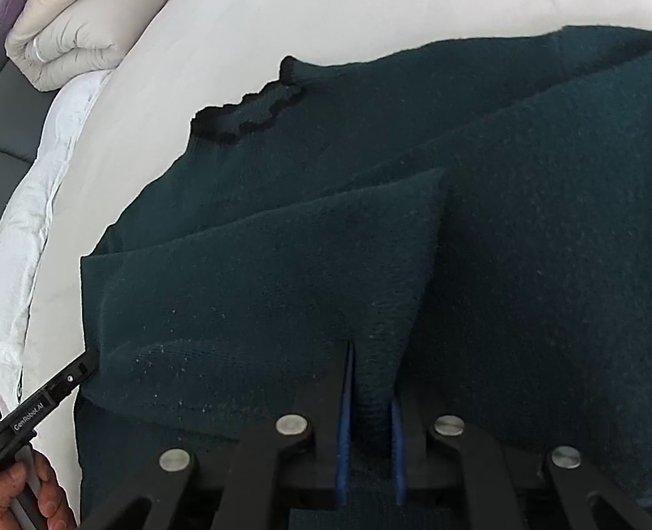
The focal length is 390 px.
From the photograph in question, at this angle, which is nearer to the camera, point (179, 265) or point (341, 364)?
point (341, 364)

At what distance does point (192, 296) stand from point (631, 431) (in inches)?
7.34

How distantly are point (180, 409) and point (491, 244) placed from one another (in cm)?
15.6

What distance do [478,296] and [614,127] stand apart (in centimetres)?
7.4

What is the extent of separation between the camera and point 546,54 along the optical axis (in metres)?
0.12

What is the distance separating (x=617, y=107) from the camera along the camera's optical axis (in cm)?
9.5

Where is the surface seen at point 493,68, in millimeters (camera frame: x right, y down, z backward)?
(69, -84, -138)

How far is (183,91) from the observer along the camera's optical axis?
15.14 inches

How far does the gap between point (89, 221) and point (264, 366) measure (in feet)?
1.54

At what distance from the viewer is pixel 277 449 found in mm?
72

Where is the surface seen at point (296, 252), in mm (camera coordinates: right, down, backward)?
(-11, -5, -146)

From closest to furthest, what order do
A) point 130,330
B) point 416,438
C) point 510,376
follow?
point 416,438
point 510,376
point 130,330

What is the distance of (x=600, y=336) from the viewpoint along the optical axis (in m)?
0.08

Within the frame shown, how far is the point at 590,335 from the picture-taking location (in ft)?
0.28

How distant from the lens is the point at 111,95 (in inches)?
30.02

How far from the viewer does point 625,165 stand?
0.295 feet

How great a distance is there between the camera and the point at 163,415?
0.593 feet

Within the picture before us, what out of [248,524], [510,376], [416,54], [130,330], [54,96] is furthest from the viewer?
[54,96]

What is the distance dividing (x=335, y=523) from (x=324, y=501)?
72 millimetres

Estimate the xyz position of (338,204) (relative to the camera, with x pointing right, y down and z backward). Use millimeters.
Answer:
(5, -22, -139)

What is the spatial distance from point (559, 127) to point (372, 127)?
89 mm

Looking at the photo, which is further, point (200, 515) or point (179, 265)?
point (179, 265)

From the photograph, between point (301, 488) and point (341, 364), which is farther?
point (341, 364)
